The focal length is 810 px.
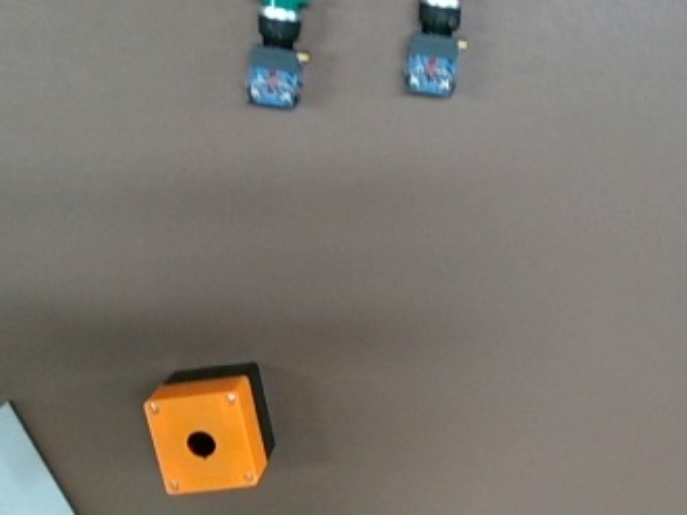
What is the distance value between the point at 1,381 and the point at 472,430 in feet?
1.275

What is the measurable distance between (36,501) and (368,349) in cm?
29.5

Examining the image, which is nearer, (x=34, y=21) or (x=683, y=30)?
(x=683, y=30)

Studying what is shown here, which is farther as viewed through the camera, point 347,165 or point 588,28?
point 347,165

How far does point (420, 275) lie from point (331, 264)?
2.74 inches

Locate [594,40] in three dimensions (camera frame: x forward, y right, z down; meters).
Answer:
(0.565, 0.180, -0.155)

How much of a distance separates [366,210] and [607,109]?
19.4 cm

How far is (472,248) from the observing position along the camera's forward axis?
0.613 m

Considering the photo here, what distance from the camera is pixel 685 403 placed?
616 millimetres

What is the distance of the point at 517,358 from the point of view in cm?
62.8

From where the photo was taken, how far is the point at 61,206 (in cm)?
65.3

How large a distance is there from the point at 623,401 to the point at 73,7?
0.510m

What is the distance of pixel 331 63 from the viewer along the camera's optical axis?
0.598 m

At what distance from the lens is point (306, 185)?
62.1 centimetres

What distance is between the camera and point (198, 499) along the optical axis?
0.698 m

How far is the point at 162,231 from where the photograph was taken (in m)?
0.646

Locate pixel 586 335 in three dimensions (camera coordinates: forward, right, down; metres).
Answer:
(0.615, 0.192, 0.061)

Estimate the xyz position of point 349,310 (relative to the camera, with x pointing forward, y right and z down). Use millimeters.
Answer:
(639, 6, 42)

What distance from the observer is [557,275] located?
608 mm

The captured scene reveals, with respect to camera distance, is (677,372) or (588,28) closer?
(588,28)

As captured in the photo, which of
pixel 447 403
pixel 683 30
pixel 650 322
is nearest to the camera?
pixel 683 30

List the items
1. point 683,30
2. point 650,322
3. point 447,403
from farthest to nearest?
point 447,403
point 650,322
point 683,30

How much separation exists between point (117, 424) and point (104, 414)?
0.043ft
